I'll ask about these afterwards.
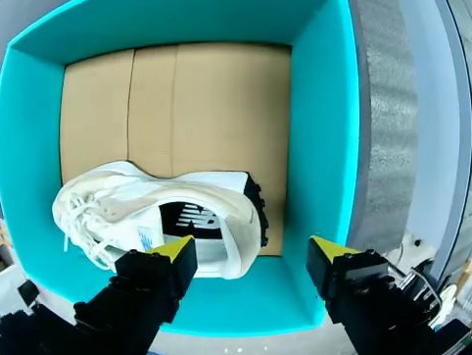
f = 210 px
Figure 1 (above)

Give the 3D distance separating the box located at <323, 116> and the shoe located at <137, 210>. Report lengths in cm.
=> 17.3 centimeters.
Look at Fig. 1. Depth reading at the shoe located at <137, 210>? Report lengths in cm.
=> 16.3 centimeters.
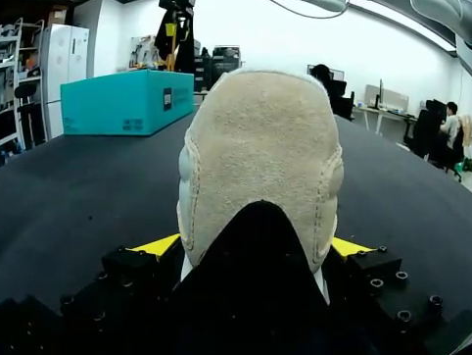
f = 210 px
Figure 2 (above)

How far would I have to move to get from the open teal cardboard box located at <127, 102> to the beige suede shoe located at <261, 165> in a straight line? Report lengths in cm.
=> 41.6 centimeters.
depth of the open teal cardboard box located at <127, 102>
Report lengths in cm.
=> 37.4 centimeters.
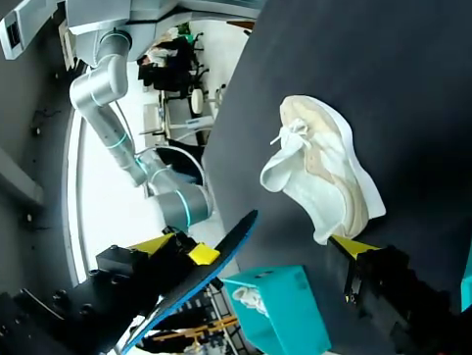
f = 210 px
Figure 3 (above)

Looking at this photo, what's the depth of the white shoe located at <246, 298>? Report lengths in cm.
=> 61.6 centimeters.
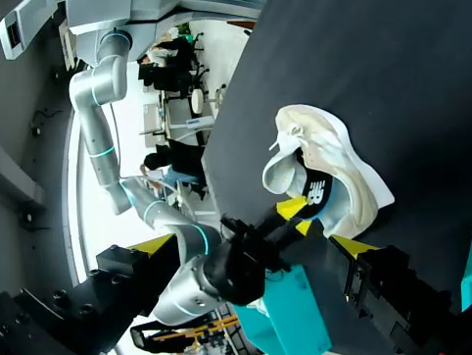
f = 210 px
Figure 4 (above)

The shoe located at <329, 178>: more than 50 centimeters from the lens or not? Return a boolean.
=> False
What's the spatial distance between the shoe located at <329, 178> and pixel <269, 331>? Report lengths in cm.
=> 74.7 centimeters.
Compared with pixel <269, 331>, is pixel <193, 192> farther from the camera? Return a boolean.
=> True
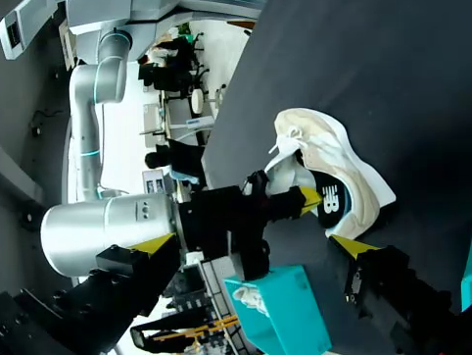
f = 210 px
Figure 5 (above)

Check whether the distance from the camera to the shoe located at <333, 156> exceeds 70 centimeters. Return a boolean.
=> False
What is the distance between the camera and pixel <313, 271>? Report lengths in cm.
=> 46.1 centimeters.
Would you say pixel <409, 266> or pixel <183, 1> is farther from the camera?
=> Pixel <183, 1>.
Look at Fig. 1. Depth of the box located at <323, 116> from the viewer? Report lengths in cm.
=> 14.9 centimeters.
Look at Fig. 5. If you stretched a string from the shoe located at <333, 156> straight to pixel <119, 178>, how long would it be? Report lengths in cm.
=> 354.2 centimeters.
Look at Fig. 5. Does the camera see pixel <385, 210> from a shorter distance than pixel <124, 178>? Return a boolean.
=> True
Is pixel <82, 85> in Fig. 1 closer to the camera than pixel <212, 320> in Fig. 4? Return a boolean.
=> True
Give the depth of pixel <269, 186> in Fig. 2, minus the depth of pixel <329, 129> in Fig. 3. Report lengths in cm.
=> -23.3 centimeters.
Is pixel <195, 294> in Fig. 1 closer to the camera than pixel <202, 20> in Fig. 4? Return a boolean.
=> True
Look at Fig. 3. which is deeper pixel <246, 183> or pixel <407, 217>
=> Pixel <246, 183>.
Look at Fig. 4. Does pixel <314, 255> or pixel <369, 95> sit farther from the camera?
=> Pixel <314, 255>.
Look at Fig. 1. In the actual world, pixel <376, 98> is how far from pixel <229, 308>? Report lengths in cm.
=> 33.5 centimeters.
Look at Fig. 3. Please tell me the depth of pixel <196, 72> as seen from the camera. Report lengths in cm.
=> 340.3 centimeters.
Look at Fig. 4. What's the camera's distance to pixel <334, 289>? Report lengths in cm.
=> 39.6 centimeters.
